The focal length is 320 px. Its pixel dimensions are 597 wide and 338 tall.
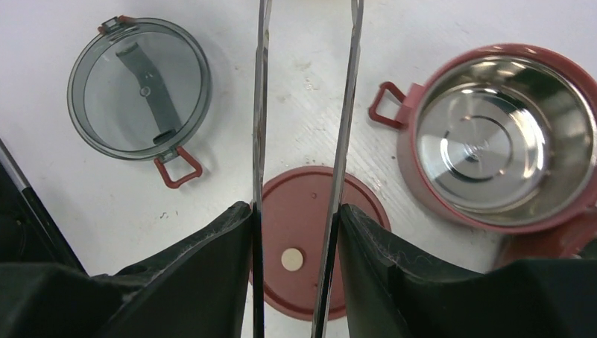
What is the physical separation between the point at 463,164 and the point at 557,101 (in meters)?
0.088

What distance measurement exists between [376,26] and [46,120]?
0.392 meters

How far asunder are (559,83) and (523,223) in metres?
0.115

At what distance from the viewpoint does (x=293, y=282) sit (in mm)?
314

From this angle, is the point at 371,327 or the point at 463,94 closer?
the point at 371,327

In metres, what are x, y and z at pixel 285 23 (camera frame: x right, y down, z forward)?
(-0.014, -0.156, 0.346)

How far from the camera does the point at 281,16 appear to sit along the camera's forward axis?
0.348 metres

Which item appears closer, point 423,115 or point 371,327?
point 371,327

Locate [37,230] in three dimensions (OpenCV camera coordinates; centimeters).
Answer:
(-29.2, 6.9, 36.0)

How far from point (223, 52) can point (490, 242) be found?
1.079ft

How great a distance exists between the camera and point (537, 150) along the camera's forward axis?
0.292 m

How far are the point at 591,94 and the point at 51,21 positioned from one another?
22.01 inches

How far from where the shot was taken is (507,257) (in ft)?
0.917

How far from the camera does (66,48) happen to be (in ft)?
1.268

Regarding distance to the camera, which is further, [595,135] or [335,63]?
[335,63]

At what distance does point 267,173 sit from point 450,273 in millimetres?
273

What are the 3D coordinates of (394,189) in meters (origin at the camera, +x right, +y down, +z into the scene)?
(0.093, 0.020, 0.312)

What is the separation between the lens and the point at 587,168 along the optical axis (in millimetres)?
240

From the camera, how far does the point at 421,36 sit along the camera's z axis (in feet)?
1.057

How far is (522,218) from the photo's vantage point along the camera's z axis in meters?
0.249

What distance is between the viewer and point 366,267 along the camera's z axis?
3.54 inches

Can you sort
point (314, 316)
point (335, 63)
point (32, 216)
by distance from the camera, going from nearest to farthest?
point (314, 316) → point (335, 63) → point (32, 216)

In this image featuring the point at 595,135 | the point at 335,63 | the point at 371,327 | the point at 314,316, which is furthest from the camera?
the point at 335,63
